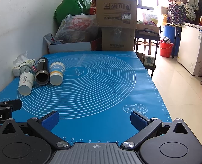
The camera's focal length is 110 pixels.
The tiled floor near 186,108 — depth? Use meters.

0.852 m.

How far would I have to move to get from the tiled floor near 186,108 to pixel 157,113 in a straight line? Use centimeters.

92.6 cm.

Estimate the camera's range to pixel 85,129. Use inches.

9.5 in.

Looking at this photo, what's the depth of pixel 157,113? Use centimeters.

27.3 cm.

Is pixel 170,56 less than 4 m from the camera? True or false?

True.

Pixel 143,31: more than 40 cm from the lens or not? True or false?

True.

